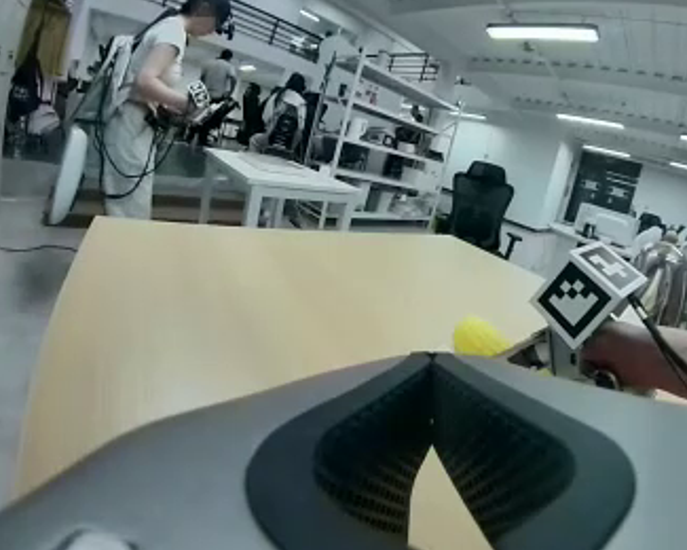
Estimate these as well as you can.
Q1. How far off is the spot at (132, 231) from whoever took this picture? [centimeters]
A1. That's 53.5 cm.

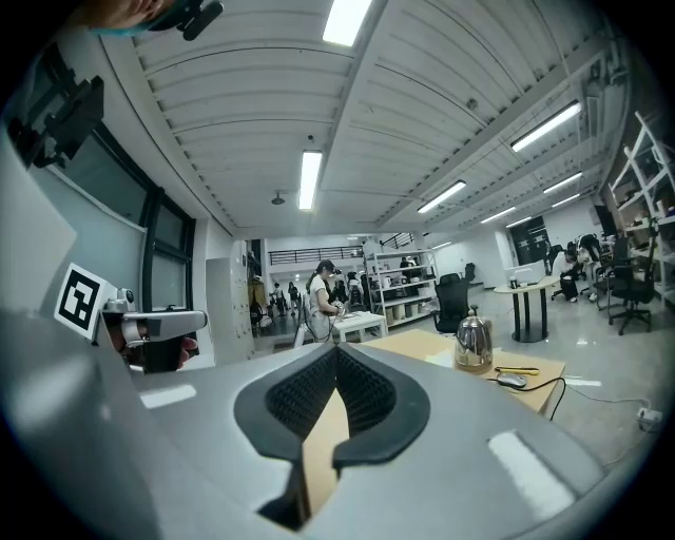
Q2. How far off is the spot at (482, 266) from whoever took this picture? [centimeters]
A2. That's 365.0 cm.

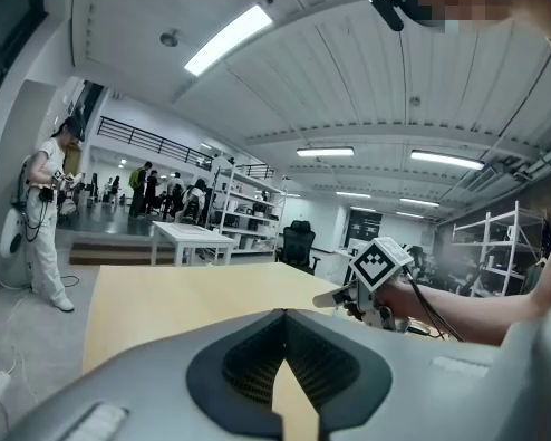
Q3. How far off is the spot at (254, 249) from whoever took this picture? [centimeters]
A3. That's 402.6 cm.

